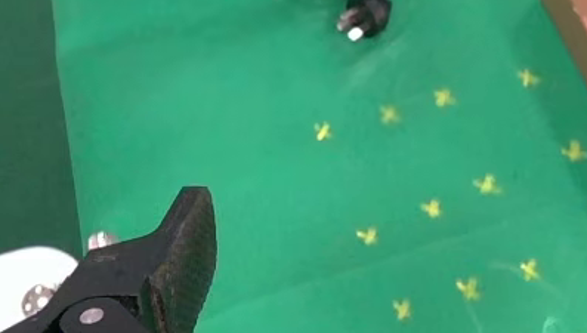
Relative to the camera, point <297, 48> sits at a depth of 520 millimetres.
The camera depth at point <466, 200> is 444 millimetres.
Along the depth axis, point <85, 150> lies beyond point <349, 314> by 77 millimetres.
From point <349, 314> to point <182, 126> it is 189 millimetres.
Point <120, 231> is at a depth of 461 millimetres.
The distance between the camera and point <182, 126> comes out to 495 millimetres.
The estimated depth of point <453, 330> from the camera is 404 millimetres.
